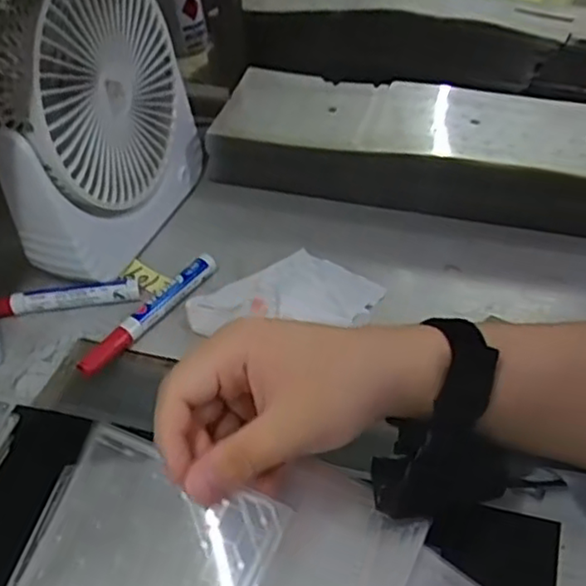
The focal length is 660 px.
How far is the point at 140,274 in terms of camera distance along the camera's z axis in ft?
1.840

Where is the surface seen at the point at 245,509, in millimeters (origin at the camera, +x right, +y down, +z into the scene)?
(-22, 100, 292)

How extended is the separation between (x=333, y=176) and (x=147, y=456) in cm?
36.3

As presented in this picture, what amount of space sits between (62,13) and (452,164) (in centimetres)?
30.3

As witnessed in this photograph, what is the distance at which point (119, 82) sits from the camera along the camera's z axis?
52.4cm

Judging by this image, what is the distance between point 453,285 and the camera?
0.531 meters

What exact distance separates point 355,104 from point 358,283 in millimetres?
188

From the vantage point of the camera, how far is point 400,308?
0.512m

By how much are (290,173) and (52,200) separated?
0.219 metres

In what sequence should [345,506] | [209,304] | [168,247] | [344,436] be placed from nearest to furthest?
[344,436] → [345,506] → [209,304] → [168,247]

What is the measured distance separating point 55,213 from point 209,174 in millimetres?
195

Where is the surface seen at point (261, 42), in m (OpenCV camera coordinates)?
(-0.034, -0.275, 0.795)

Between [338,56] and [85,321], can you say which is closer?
[85,321]

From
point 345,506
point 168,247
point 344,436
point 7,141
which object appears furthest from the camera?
point 168,247

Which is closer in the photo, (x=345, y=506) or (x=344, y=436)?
(x=344, y=436)

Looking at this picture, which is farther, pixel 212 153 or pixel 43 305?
pixel 212 153

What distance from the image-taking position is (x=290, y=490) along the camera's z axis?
0.339 meters

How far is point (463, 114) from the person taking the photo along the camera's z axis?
0.606 m

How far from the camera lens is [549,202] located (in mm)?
552

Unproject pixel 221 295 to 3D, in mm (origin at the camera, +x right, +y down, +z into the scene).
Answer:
(-55, 3, 518)

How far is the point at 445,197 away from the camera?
1.914 feet

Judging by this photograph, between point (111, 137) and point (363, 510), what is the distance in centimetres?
34.4

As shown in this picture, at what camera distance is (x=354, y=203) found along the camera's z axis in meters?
0.617
